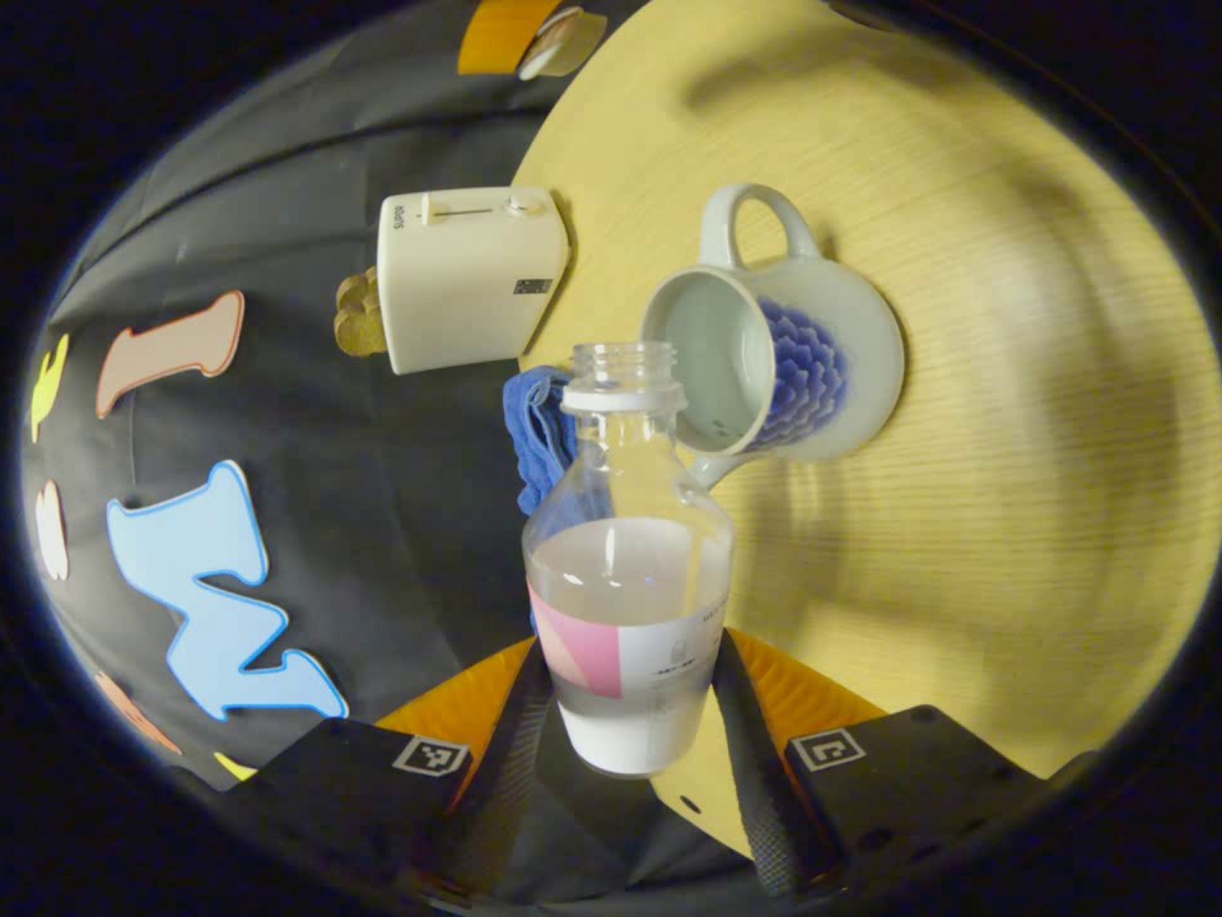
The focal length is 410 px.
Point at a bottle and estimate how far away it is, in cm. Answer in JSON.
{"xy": [628, 533], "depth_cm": 9.3}
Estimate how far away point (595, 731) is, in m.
0.111
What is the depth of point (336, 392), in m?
0.397
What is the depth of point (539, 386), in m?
0.368
